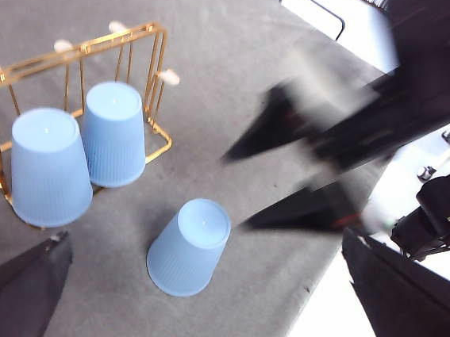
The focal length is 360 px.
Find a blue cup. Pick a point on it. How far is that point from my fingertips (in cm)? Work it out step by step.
Where the fingertips would meet: at (211, 239), depth ≈ 12.3 cm
Blue cup: at (185, 252), depth ≈ 36.2 cm
Forward = object depth − fingertip depth = 36.2 − 12.3 = 23.9 cm
Right of the fingertips ≈ -2.4 cm
Down from the fingertips ≈ 7.0 cm
Straight-line distance = √(forward² + right² + down²) = √(23.9² + (-2.4)² + 7.0²) = 25.0 cm
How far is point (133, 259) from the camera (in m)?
0.436
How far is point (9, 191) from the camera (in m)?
0.443
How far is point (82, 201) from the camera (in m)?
0.393
